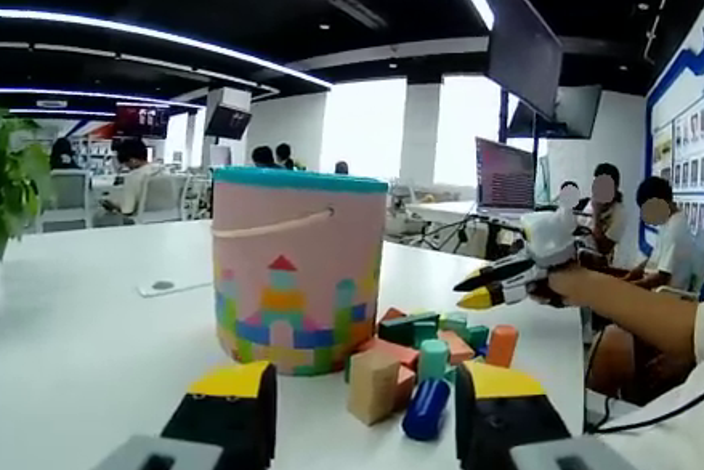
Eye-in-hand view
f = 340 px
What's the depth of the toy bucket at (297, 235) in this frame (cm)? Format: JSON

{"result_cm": 29.4}

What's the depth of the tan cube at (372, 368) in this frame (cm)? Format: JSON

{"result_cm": 24.4}

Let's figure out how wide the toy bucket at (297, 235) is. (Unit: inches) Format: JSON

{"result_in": 6.7}

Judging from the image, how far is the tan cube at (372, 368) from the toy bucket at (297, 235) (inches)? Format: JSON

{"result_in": 5.1}

